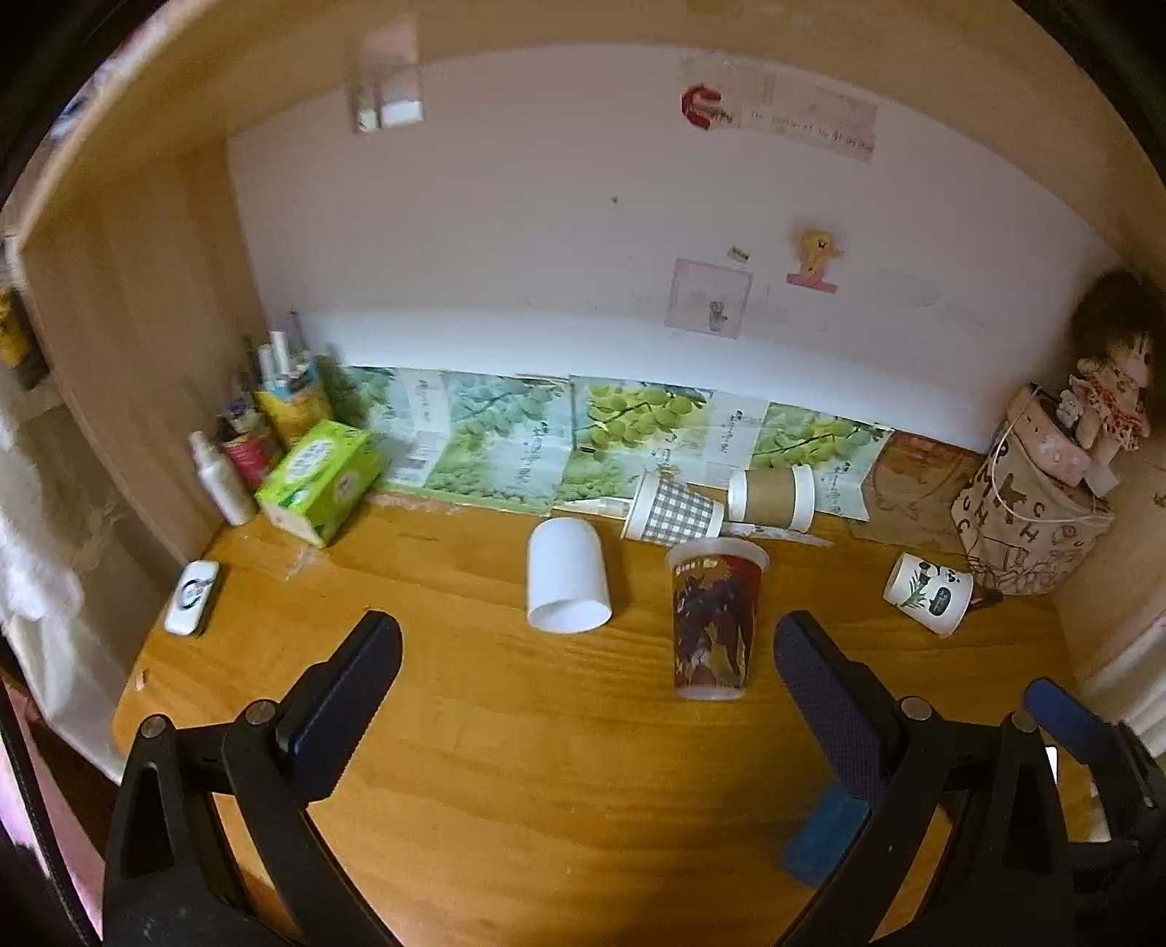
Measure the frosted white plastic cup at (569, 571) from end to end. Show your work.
Actual size ≈ 10.0 cm
Endpoints: (569, 516), (569, 633)
Size in the image = 633 − 516 = 117 px
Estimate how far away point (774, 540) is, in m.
0.429
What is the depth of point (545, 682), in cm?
33.3
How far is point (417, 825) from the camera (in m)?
0.243
